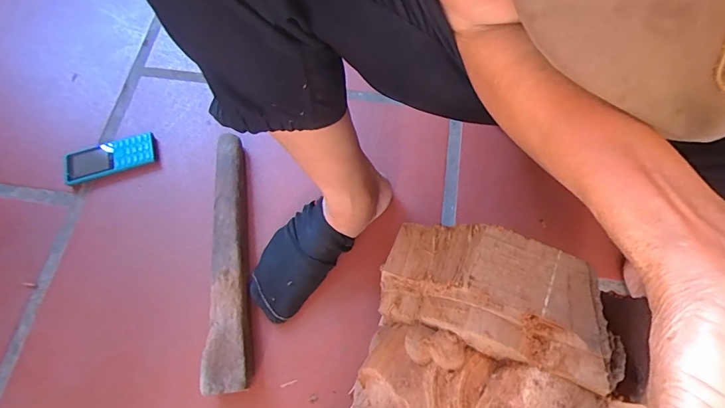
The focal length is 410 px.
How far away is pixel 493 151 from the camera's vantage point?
0.597 meters

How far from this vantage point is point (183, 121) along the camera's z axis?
0.622 meters

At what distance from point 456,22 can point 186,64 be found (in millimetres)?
547

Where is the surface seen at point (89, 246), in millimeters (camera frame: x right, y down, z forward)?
(-366, 56, 544)

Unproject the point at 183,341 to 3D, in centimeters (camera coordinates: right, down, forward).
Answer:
(-22.8, 17.5, 51.8)

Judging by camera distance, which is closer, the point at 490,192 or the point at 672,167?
the point at 672,167

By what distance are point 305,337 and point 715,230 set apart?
42.3 centimetres

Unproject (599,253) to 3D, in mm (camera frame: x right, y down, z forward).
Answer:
(305, 64, 522)

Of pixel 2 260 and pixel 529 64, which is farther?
pixel 2 260

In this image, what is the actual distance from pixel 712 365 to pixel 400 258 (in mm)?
175

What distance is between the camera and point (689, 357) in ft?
0.477

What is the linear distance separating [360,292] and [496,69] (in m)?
0.339

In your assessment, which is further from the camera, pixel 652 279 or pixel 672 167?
pixel 672 167

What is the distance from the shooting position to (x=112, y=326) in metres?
0.510

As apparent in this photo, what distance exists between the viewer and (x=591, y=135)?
217 millimetres

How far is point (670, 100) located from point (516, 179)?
1.226 ft

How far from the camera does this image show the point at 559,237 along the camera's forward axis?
1.765 feet

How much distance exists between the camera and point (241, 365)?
0.455 m

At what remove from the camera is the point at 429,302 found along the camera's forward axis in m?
0.255

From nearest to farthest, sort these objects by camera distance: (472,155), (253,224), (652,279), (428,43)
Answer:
(652,279) → (428,43) → (253,224) → (472,155)

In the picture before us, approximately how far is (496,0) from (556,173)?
0.110 metres

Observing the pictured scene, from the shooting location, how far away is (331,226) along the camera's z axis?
48.3 cm

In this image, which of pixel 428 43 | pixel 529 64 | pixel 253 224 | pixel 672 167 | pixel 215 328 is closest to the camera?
pixel 672 167
